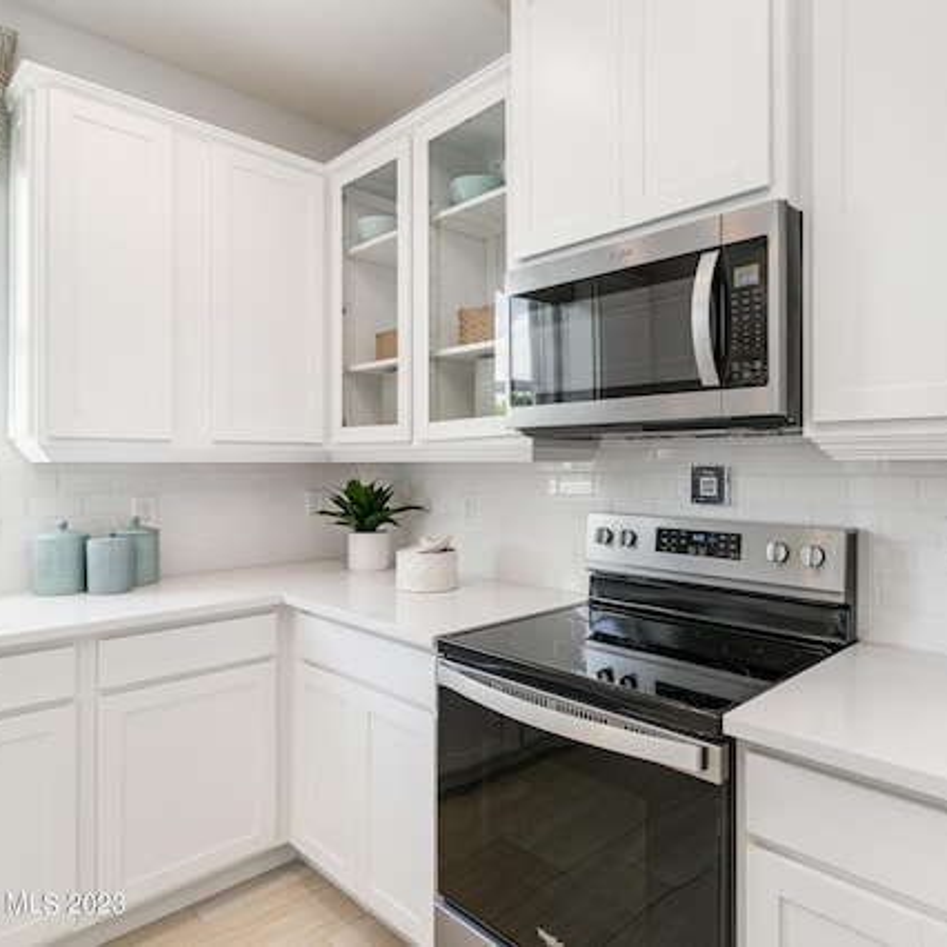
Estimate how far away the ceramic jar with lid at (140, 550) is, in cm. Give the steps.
Edge pixels: (130, 517), (156, 583)
Physical span ~ 23.7 cm
Span in the image = sqrt((156 - 130)**2 + (583 - 517)**2) = 71 px
Focal length ~ 690 px
Depth = focal length * physical span / span in the image = 690 * 23.7 / 71 = 230.3 cm
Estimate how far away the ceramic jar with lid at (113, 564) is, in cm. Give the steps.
Edge pixels: (110, 533), (110, 594)
Physical span ~ 18.8 cm
Span in the image = 594 - 533 = 61 px
Depth = focal length * physical span / span in the image = 690 * 18.8 / 61 = 212.7 cm
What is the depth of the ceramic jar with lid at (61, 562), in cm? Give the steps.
Edge pixels: (61, 519), (61, 595)
Physical span ~ 23.2 cm
Span in the image = 595 - 519 = 76 px
Depth = focal length * physical span / span in the image = 690 * 23.2 / 76 = 210.6 cm
